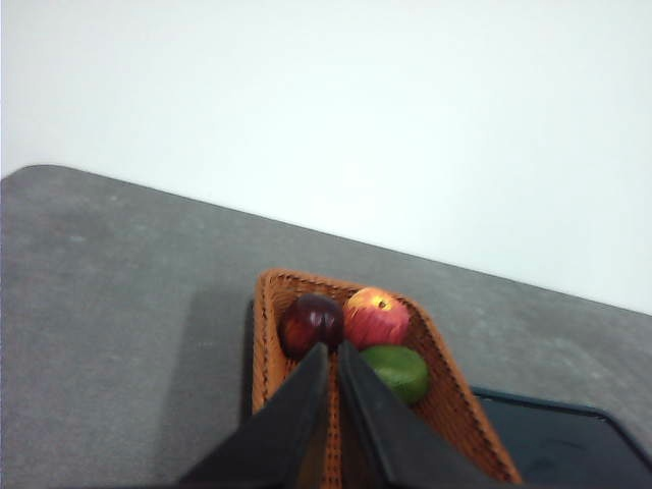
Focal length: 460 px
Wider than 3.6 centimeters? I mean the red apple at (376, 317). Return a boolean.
True
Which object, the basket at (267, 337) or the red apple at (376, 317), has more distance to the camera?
red apple
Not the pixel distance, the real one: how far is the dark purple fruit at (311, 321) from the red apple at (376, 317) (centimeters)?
6.5
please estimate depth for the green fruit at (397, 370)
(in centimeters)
41.1
